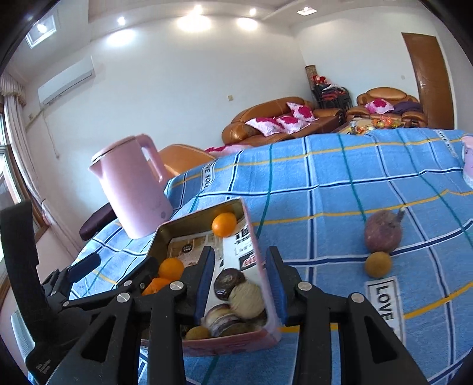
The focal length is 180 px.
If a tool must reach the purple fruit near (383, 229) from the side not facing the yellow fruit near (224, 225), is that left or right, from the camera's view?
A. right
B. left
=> A.
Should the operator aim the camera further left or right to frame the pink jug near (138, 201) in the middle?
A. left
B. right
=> A.
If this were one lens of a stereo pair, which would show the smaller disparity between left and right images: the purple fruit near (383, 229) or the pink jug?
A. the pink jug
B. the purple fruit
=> A.
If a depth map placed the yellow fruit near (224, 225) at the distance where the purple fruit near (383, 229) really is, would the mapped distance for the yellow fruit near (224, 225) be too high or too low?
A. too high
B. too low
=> B.
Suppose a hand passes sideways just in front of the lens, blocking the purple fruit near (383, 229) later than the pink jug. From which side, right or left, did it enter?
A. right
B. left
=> B.
